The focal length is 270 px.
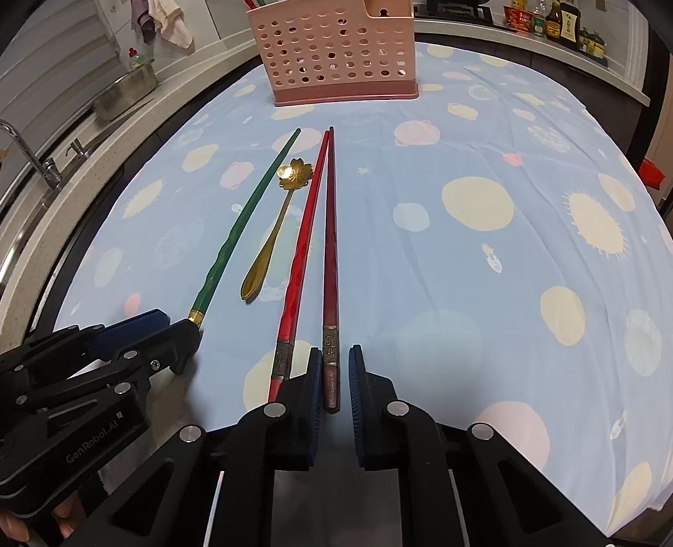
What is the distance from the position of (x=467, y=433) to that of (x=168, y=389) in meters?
0.15

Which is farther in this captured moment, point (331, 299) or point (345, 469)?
point (331, 299)

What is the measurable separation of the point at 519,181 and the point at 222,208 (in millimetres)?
233

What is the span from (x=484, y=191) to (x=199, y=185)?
0.24 m

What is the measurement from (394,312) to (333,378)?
0.04 metres

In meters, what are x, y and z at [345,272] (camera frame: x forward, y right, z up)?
(0.149, 0.005, 0.000)

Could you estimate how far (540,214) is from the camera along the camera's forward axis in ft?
0.49

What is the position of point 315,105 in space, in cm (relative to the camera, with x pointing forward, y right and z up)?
(28.5, -2.5, 20.2)

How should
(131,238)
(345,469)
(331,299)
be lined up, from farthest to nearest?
1. (131,238)
2. (331,299)
3. (345,469)

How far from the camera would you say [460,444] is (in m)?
0.06

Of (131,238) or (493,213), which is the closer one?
(493,213)

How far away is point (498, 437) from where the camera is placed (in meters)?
0.06

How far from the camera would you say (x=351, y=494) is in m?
0.09

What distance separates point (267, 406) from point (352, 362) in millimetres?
45

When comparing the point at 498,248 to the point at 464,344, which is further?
the point at 498,248

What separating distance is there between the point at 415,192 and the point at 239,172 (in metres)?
0.15

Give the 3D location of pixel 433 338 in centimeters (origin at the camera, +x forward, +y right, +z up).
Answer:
(12.1, 4.6, -3.0)

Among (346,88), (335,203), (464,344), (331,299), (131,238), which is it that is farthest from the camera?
(346,88)

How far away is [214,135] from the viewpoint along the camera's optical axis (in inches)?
11.71

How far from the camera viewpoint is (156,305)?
0.533 ft

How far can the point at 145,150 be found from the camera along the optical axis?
1.173 feet

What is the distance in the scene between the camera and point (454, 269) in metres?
0.14

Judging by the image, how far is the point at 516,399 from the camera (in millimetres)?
96
